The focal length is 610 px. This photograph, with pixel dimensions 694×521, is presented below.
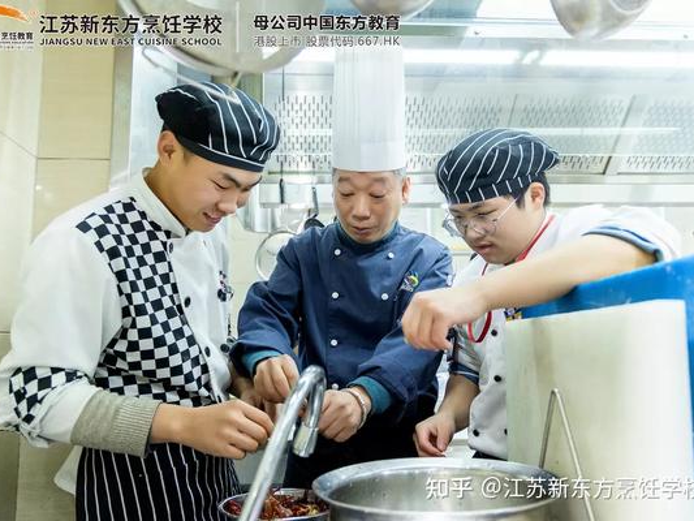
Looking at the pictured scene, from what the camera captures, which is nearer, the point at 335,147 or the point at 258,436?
the point at 258,436

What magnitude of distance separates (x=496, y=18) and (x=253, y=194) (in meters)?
1.13

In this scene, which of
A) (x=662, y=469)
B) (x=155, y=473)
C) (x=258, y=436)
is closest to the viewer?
(x=662, y=469)

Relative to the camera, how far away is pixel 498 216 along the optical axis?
4.70ft

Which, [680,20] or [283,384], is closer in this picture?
[283,384]

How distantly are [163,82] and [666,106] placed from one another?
193cm

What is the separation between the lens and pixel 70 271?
1.11 meters

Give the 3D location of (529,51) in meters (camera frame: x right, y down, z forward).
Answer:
(0.66, -0.76, 2.24)

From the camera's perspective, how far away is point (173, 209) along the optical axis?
1.33 metres

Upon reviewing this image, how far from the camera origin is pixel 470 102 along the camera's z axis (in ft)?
7.76

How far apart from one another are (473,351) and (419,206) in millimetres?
1114

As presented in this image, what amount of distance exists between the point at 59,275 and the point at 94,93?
38.0 inches

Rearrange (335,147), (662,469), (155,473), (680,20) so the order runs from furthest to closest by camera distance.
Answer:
(680,20)
(335,147)
(155,473)
(662,469)

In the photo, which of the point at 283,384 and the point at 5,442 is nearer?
the point at 283,384

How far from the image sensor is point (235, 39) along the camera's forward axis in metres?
1.15

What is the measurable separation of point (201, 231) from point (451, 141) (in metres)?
1.35

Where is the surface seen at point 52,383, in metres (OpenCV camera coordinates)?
(-0.51, 0.21, 1.05)

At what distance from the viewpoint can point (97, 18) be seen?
182 cm

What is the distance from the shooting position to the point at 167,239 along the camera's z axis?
131cm

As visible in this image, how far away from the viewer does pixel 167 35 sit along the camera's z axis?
1106mm

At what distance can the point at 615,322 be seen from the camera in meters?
0.75

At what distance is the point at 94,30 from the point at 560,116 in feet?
5.62

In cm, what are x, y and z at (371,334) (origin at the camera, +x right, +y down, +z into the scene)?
(6, 19, 156)
